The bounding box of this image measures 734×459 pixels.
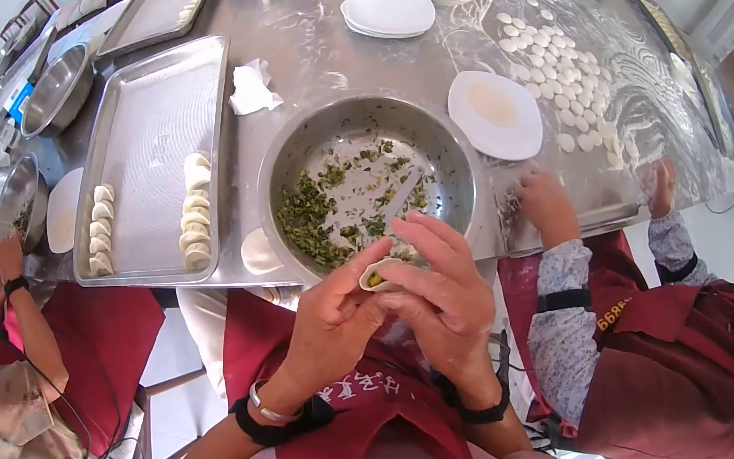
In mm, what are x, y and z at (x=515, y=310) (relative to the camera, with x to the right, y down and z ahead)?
(294, 164, 543)

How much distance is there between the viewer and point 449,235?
0.802 feet

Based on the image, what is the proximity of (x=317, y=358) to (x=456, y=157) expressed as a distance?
12.58 inches

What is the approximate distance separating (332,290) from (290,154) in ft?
0.800

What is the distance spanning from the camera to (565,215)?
1.162 feet

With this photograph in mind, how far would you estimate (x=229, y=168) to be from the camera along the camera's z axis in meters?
0.499

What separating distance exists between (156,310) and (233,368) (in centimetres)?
43.3

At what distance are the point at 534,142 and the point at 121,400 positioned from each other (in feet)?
3.411

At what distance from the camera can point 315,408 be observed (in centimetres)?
28.6

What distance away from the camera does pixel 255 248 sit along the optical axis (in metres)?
0.437

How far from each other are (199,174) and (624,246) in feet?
3.073

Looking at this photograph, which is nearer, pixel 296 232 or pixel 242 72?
pixel 296 232

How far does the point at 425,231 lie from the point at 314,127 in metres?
0.265

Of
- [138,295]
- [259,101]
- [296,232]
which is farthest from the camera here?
[138,295]

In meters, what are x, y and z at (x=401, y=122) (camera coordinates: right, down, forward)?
(0.053, -0.160, 0.441)

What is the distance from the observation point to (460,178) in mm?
411

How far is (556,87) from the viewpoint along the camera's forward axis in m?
0.530

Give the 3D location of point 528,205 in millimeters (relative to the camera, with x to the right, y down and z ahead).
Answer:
(240, -31, 411)

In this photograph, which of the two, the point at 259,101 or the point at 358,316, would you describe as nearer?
the point at 358,316

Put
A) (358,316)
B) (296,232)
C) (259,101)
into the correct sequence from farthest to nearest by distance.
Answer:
1. (259,101)
2. (296,232)
3. (358,316)

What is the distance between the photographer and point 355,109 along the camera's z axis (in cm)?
43.7

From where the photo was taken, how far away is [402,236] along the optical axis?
236 mm
